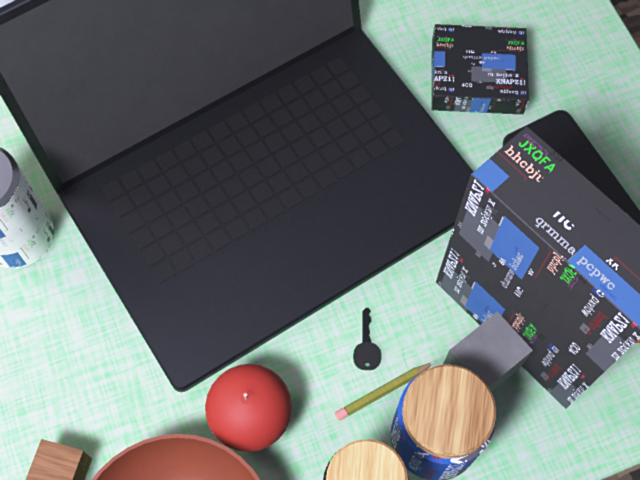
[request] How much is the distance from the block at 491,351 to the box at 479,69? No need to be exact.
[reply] 29 centimetres.
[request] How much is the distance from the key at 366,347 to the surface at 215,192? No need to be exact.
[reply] 20 centimetres.
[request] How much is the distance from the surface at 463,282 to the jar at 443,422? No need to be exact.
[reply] 14 centimetres.
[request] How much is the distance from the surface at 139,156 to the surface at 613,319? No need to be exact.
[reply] 47 centimetres.
